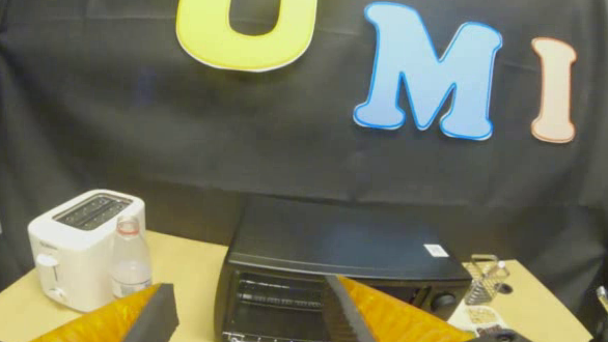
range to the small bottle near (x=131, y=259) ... 0.399 m
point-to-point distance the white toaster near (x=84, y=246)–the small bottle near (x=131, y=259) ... 0.077 m
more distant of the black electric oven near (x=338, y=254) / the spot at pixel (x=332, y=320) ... The black electric oven near (x=338, y=254)
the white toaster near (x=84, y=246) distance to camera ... 0.389 m
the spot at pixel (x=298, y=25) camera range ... 0.632 m
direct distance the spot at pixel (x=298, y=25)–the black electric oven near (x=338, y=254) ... 0.512 m
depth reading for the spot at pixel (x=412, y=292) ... 0.423 m
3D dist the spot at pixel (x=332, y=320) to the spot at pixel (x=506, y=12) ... 0.892 m
